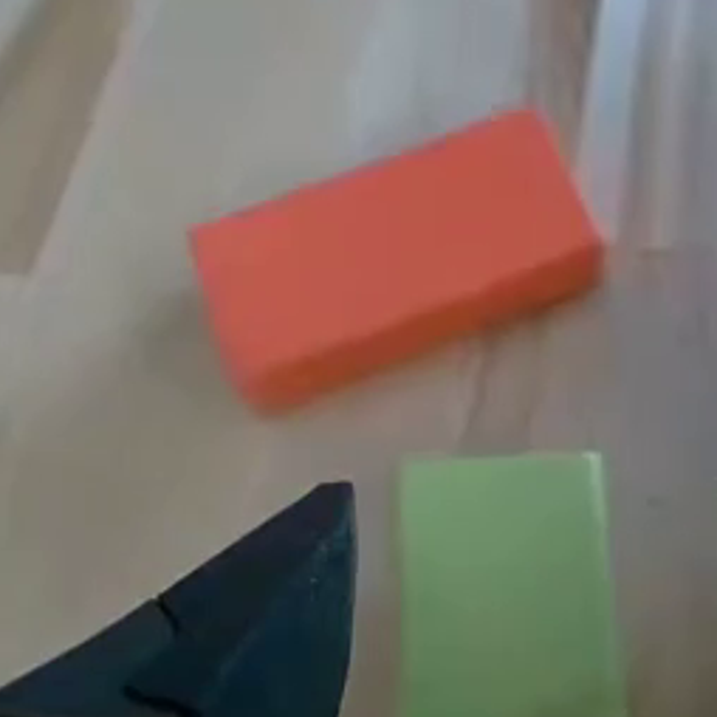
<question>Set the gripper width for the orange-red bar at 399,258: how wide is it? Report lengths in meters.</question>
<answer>0.032 meters</answer>
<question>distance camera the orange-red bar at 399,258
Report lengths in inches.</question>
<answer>5.6 inches</answer>
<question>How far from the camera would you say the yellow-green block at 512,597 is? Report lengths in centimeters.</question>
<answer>11.9 centimeters</answer>
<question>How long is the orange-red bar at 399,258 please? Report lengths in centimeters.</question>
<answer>6.0 centimeters</answer>
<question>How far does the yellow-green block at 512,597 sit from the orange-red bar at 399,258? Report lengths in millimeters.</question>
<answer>54 millimeters</answer>
